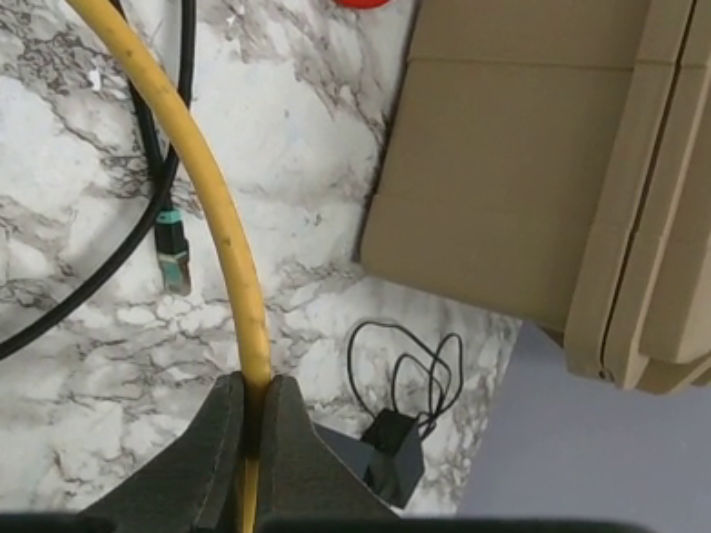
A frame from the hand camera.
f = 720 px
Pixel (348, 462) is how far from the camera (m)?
0.495 metres
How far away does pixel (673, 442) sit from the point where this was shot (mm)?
759 millimetres
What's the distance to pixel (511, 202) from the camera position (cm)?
42.7 centimetres
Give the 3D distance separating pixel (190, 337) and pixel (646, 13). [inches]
11.8 inches
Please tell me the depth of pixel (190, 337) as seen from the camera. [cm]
36.8 centimetres
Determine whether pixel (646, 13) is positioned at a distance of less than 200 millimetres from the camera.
no
